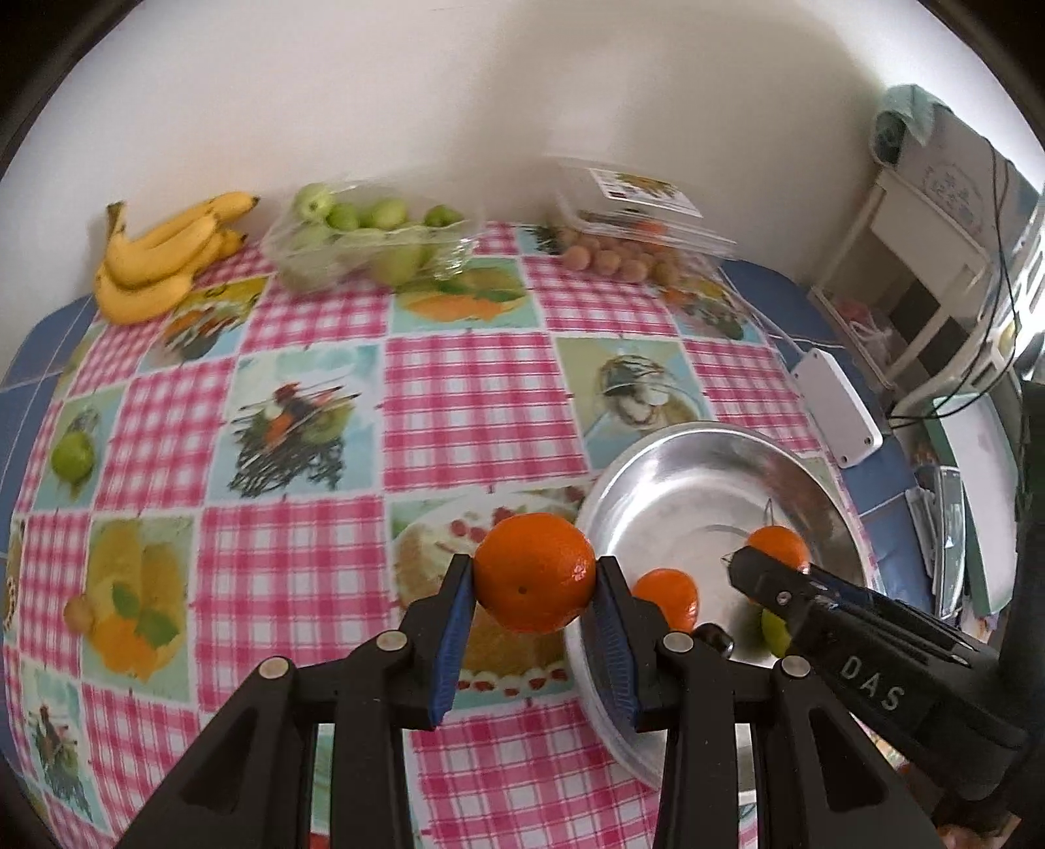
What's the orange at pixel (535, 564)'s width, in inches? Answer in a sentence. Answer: The breadth of the orange at pixel (535, 564) is about 1.3 in.
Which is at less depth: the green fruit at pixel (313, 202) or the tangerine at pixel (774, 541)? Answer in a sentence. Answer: Comparing the green fruit at pixel (313, 202) with the tangerine at pixel (774, 541), the nearer to the camera is the tangerine.
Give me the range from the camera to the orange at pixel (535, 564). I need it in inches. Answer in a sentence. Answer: Relative to the camera, the orange at pixel (535, 564) sits at a depth of 4.0 in.
